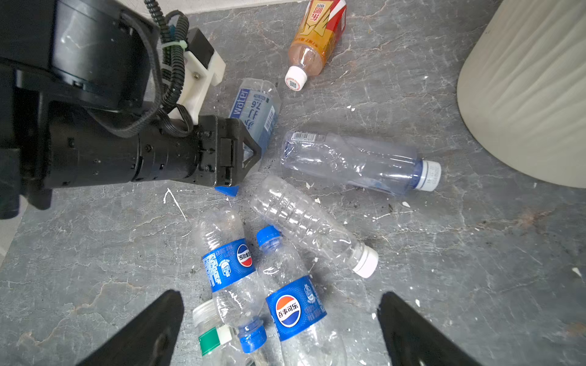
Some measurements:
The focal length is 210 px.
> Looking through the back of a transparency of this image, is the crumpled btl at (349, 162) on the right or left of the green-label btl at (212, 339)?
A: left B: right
A
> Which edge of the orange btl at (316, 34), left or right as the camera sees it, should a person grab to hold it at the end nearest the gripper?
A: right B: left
B
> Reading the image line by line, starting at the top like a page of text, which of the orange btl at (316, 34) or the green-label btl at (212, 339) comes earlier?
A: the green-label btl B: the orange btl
B
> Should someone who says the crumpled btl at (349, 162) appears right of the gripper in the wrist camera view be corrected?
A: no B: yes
A
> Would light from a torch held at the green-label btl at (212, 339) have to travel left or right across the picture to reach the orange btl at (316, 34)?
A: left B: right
B
